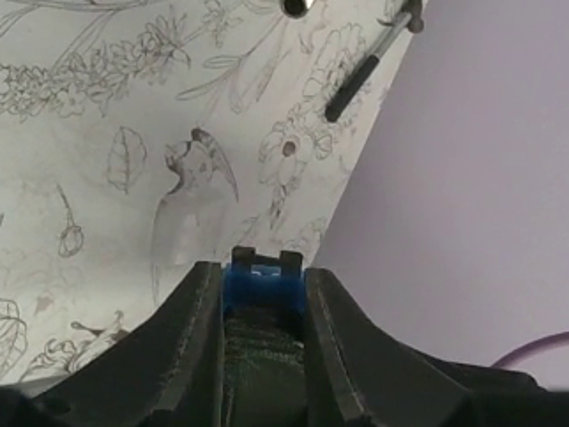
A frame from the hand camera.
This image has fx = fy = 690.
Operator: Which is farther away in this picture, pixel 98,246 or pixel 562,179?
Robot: Pixel 562,179
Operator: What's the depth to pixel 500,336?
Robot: About 28.5 inches
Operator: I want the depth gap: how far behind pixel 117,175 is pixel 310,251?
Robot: About 13.0 inches
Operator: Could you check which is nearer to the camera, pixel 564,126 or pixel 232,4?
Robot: Pixel 232,4
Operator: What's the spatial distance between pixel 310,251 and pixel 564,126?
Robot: About 11.5 inches
